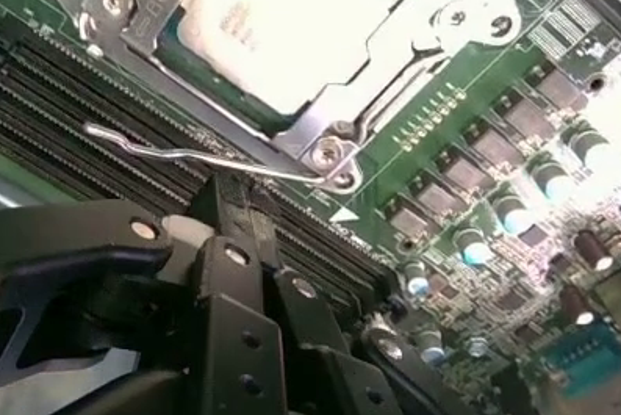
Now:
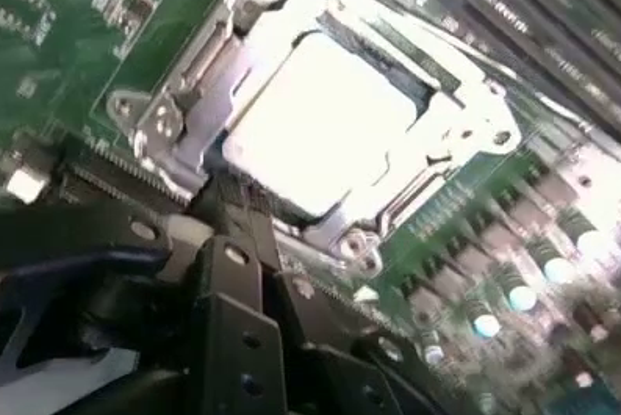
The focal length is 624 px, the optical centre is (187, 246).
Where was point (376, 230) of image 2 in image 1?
[354, 137]
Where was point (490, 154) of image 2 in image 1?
[485, 45]
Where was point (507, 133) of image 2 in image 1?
[507, 20]
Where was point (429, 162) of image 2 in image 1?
[415, 53]
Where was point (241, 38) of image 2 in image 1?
out of view
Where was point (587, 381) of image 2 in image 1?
[589, 322]
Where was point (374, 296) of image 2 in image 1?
[353, 218]
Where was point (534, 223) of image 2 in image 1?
[534, 132]
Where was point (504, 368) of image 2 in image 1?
[497, 306]
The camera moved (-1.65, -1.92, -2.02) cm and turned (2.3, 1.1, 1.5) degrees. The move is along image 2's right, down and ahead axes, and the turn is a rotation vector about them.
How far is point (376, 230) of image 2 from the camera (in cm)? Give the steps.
Match in image 1: (354, 137)
Lens distortion: small
With the camera's turn undone = (354, 137) rotated by (-2.3, -1.1, -1.5) degrees = (338, 159)
Parallax in y = 159 - 230 = -71 px
Pixels from centre = 159 - 246 = -87 px
Depth = (focal length * move down - pixels from centre * move ahead) / parallax = (624 * (-1.92) - (-87) * (-2.02)) / (-71) = (-1198.08 - 175.74) / (-71) = -1373.82 / (-71) = 19.3 cm
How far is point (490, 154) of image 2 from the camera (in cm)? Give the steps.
Match in image 1: (485, 45)
Lens distortion: small
With the camera's turn undone = (485, 45) rotated by (-2.3, -1.1, -1.5) degrees = (462, 67)
Parallax in y = 67 - 154 = -87 px
Pixels from centre = 67 - 246 = -179 px
Depth = (focal length * move down - pixels from centre * move ahead) / parallax = (624 * (-1.92) - (-179) * (-2.02)) / (-87) = (-1198.08 - 361.58) / (-87) = -1559.66 / (-87) = 17.9 cm
